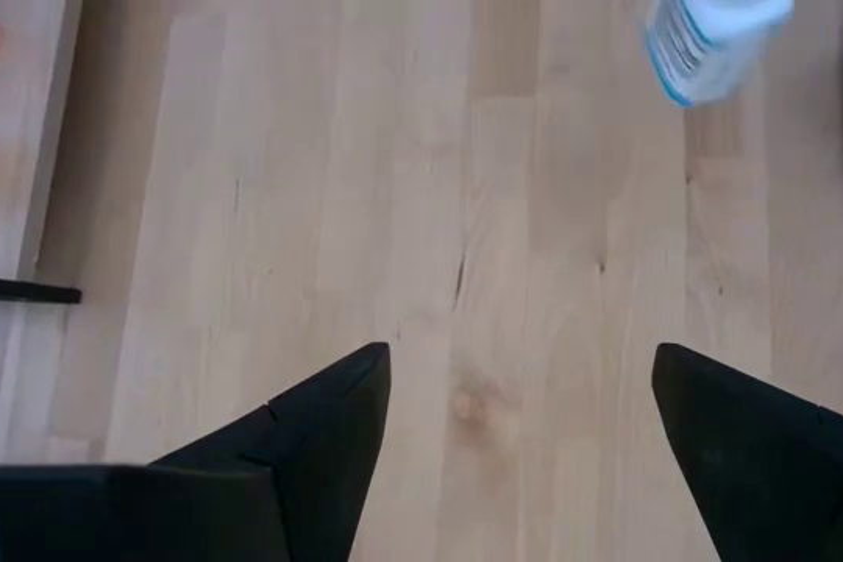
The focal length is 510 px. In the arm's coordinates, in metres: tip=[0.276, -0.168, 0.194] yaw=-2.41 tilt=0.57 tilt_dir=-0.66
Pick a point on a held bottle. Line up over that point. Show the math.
Held bottle: pixel (704, 38)
Where the gripper would land: (530, 388)
Error right in the image ~ 0.077 m
Error up in the image ~ 0.139 m
Image right, in the arm's axes = (cos(yaw), sin(yaw)) = (cos(-2.41), sin(-2.41)) = (-0.744, -0.668)
Image up, in the arm's axes = (-sin(yaw), cos(yaw)) = (0.668, -0.744)
Move = error right * image right + error up * image up = 0.077 * (-0.744, -0.668) + 0.139 * (0.668, -0.744) = (0.036, -0.155) m
Target = tip + move = (0.276, -0.168) + (0.036, -0.155) = (0.312, -0.323) m
Distance to move = sqrt(0.036**2 + (-0.155)**2) = 0.159 m
Lined up to begin with (within 0.02 m)? 0.159 >= 0.02, so no
